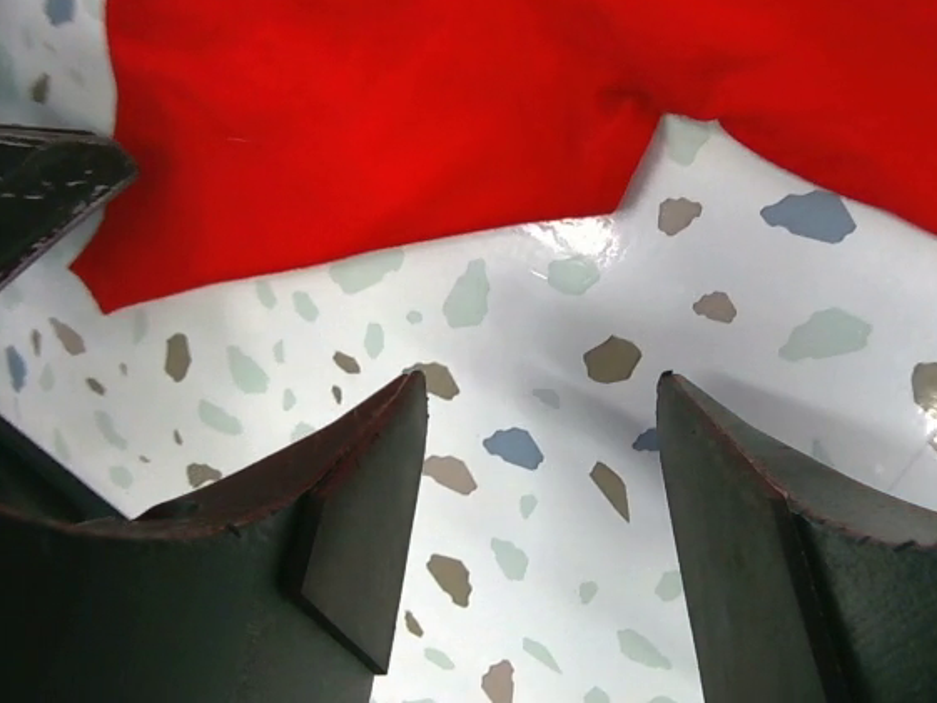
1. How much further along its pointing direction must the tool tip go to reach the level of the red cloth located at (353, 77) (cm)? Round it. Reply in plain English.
8 centimetres ahead.
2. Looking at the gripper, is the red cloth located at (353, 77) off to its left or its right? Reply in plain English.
Pretty sure it's left.
